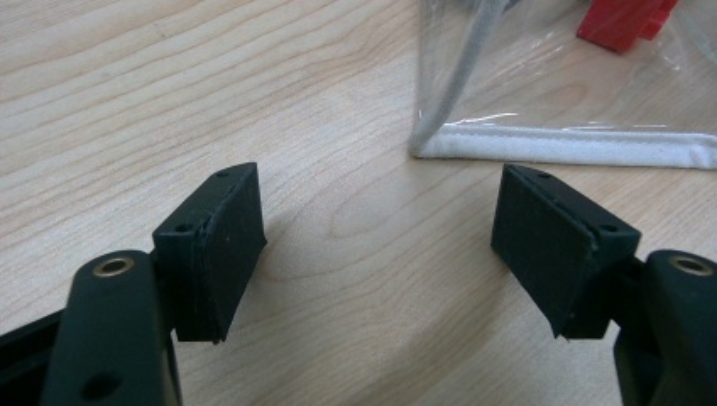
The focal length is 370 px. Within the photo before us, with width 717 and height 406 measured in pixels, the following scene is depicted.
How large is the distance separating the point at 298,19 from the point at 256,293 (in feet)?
0.346

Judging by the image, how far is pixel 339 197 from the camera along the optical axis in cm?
11.1

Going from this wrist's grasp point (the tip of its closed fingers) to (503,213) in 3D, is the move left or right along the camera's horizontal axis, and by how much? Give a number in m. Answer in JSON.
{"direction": "right", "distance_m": 0.031}

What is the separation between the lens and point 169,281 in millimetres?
67

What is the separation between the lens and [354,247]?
4.11 inches

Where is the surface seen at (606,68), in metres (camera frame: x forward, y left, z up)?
(0.136, -0.092, 0.050)

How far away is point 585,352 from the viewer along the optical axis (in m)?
0.094

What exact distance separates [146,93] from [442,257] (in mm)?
112

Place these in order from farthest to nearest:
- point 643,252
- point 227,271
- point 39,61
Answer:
point 39,61
point 643,252
point 227,271

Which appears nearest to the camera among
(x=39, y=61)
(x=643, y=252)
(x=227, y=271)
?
(x=227, y=271)

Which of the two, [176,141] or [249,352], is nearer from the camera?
[249,352]

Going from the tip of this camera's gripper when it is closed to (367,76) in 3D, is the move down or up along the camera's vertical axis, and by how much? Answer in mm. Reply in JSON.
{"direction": "up", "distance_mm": 40}

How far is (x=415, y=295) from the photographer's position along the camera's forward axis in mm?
99

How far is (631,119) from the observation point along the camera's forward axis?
0.126 m

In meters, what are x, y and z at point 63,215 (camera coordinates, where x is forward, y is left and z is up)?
(0.106, 0.086, -0.004)

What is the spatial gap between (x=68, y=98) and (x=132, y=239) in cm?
6.1

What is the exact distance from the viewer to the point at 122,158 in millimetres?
115

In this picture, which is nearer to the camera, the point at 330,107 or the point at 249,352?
the point at 249,352

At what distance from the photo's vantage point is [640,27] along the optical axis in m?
0.132

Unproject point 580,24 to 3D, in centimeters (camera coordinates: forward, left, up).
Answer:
(14.0, -8.5, 6.9)

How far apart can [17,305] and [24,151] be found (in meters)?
0.050

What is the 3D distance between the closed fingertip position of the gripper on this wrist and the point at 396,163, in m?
0.014

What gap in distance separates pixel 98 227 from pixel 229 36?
8.2 centimetres

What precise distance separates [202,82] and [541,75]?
0.400 feet

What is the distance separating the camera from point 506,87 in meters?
0.130

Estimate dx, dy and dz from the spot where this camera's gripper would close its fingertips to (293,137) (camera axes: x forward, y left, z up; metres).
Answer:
(0.012, 0.026, 0.017)

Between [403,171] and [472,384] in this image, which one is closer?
[472,384]
